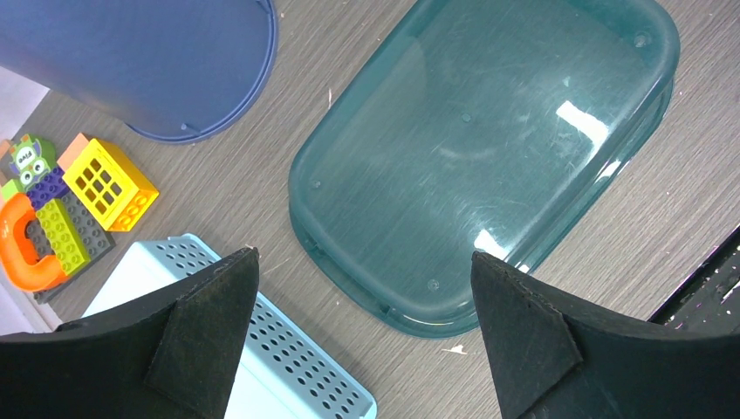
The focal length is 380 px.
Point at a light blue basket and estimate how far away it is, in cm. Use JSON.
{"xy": [291, 384], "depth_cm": 31.8}
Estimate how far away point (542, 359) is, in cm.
8.8
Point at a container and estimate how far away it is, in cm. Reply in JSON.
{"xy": [496, 113], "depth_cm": 28.2}
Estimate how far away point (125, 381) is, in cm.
6.8
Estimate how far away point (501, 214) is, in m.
0.278
